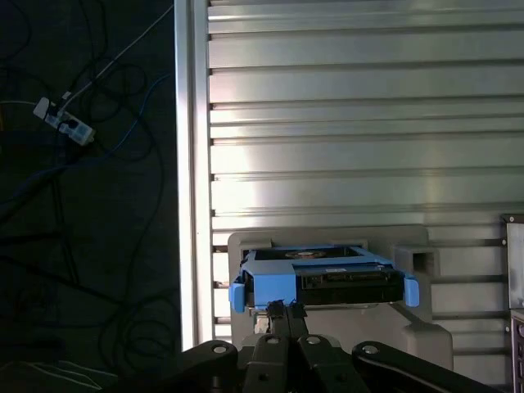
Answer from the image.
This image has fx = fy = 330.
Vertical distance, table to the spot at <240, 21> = 0 cm
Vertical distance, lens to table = 36 cm
